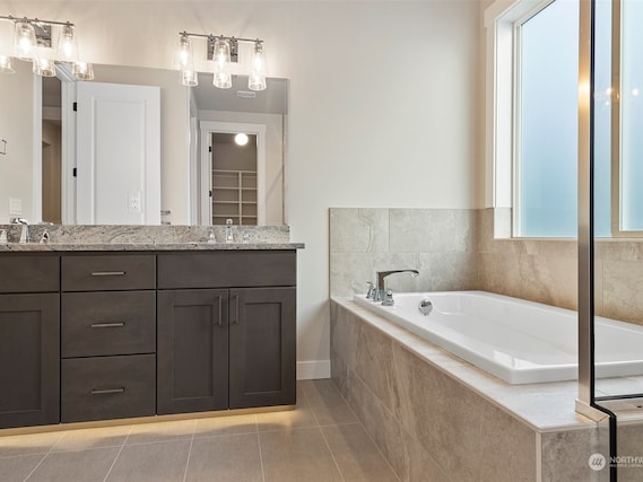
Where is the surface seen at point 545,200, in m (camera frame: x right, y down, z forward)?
(1.33, -0.24, 2.41)

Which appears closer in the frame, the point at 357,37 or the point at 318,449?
the point at 318,449

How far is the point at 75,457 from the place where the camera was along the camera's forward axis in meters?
1.58

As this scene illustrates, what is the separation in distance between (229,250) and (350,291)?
93 cm

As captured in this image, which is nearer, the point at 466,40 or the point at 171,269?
the point at 171,269

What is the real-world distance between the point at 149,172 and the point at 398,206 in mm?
1569

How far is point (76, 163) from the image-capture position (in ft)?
7.19

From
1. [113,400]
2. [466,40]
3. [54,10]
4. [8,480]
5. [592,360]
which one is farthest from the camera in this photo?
[466,40]

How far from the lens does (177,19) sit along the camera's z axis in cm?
233

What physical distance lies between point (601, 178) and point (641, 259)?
76cm

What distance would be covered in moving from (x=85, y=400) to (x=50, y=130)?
1.46 metres

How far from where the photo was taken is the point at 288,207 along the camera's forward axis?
98.1 inches

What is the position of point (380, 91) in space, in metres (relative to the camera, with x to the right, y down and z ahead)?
(0.38, -0.98, 2.62)

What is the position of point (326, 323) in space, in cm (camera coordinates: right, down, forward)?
(3, 53, 257)

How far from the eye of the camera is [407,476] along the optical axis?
1388 mm

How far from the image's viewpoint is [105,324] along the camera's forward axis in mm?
1815

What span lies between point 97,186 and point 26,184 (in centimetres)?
36

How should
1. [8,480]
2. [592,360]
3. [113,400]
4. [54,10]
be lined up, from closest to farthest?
1. [592,360]
2. [8,480]
3. [113,400]
4. [54,10]

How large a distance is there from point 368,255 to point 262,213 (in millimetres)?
737

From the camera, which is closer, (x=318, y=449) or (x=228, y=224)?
(x=318, y=449)

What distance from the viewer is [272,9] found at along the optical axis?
8.06ft

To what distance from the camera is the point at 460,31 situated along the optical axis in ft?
9.04

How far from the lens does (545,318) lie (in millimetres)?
1991
